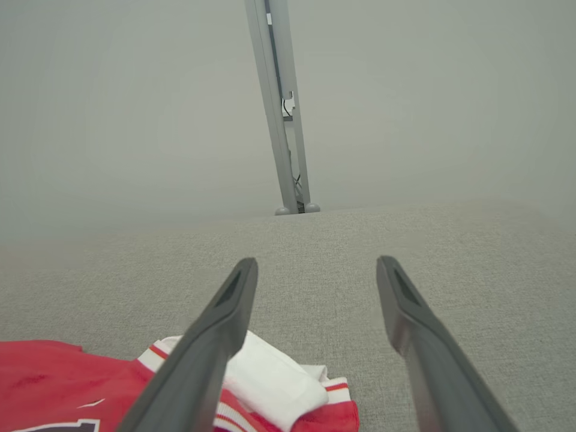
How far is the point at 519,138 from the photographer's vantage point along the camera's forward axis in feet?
2.087

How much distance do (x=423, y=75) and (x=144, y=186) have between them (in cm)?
67.6

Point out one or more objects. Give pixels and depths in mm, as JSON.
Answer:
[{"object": "garment", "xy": [38, 384], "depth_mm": 195}]

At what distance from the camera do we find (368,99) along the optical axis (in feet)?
2.084

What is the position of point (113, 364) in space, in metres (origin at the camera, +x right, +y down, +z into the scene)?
(-0.131, 0.111, 0.222)

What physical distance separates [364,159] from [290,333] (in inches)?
21.18

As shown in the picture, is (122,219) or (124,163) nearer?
(124,163)

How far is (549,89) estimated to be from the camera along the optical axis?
0.585 metres

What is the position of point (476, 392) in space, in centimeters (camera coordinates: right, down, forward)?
(3.9, 3.6, 5.5)

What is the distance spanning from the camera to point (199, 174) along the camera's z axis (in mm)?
734

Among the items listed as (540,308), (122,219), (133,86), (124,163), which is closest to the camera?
(540,308)

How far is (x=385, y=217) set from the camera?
1.328 feet

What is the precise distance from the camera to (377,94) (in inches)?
24.75

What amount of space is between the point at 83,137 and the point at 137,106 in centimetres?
15.5

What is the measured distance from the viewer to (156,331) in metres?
0.268

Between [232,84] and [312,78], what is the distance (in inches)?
6.52

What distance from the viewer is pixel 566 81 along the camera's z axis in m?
0.573

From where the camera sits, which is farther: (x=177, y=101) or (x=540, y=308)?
(x=177, y=101)
